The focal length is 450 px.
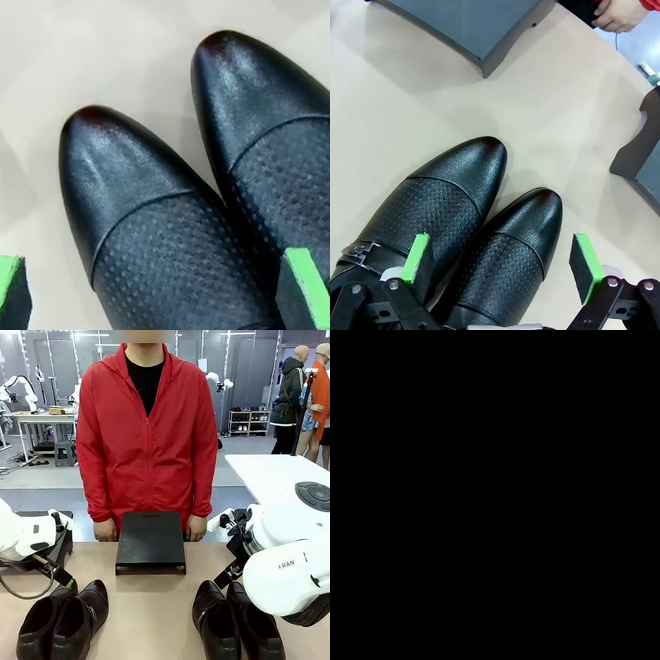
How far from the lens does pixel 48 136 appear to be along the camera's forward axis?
262 millimetres

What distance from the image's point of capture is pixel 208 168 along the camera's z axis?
9.95 inches

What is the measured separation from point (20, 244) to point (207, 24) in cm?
17.3

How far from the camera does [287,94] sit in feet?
0.691

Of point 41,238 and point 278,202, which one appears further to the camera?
point 41,238

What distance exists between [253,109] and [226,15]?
8.0 centimetres

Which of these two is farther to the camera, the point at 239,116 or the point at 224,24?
the point at 224,24

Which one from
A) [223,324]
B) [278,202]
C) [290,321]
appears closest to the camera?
[290,321]

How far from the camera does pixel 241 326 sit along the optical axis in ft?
0.560

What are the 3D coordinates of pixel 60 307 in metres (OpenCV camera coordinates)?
(-0.061, 0.085, 0.254)

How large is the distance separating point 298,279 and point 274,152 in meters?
0.085

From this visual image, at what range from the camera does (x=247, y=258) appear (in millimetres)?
194

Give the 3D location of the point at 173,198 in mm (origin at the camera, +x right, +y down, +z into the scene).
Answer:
(4, 15, 207)

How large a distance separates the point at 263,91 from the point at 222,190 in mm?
52

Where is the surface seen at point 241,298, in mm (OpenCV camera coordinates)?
(31, 55, 178)

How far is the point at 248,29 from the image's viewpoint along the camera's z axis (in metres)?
0.257

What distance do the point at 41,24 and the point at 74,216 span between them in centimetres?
12.6

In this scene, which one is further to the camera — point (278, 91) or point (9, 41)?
point (9, 41)

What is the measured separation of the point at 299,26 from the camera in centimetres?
25.5

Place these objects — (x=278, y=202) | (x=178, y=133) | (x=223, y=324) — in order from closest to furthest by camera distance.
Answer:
1. (x=223, y=324)
2. (x=278, y=202)
3. (x=178, y=133)

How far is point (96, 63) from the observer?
263 mm

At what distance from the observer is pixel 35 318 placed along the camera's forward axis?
25.5 cm

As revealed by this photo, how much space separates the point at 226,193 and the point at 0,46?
0.556 ft
